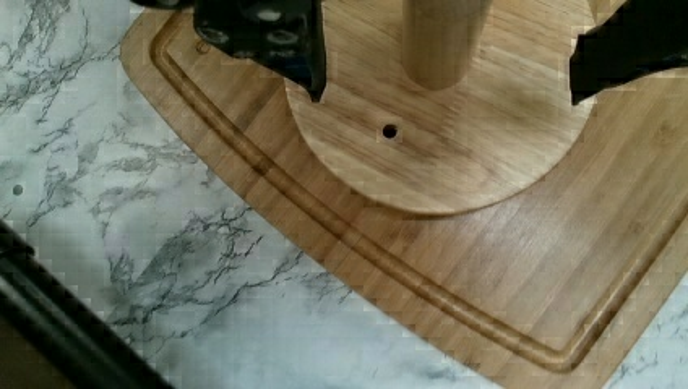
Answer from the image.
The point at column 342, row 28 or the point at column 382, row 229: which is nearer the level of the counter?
The point at column 382, row 229 is lower.
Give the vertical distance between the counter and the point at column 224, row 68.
It's 17 mm up.
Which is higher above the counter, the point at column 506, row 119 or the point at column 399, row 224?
The point at column 506, row 119 is higher.
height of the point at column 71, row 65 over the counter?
Its height is 0 mm.
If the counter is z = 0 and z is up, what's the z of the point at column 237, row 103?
It's 17 mm up.
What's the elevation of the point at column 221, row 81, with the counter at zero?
It's 17 mm up.
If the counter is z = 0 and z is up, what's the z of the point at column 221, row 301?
It's 0 mm up.
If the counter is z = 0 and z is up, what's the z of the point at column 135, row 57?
Its height is 18 mm.
